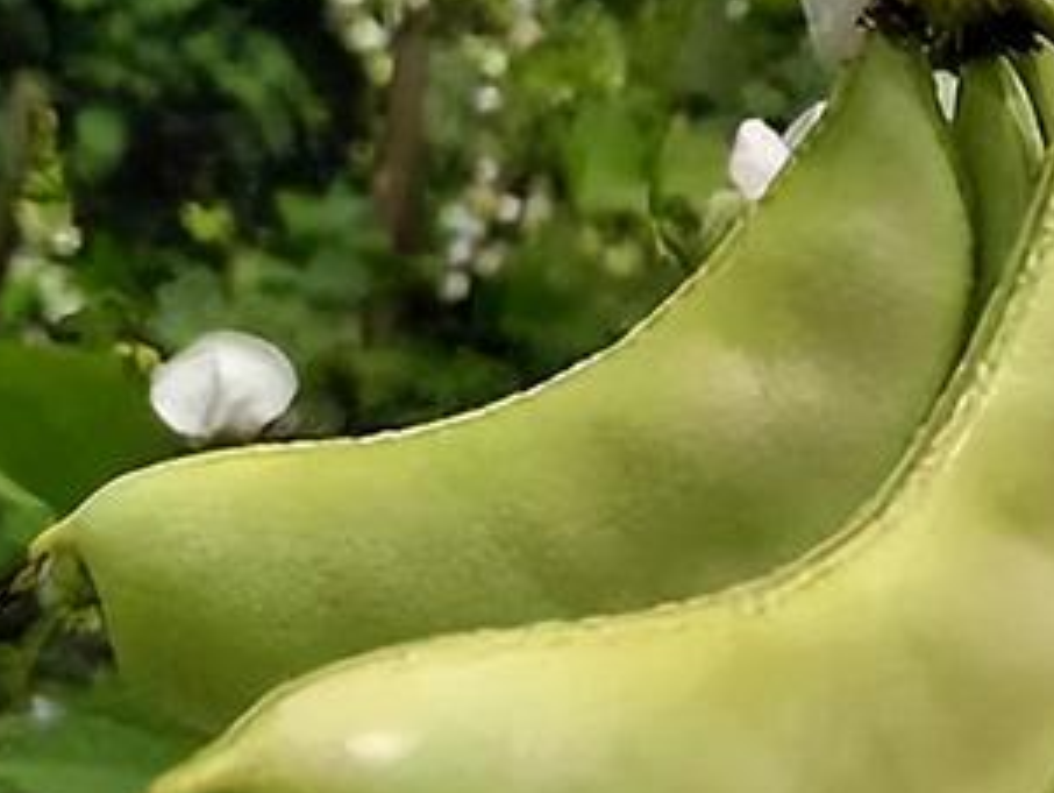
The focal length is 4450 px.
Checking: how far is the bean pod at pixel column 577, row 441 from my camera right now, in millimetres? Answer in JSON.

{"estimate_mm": 251}

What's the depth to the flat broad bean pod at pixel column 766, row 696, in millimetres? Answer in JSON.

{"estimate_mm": 225}

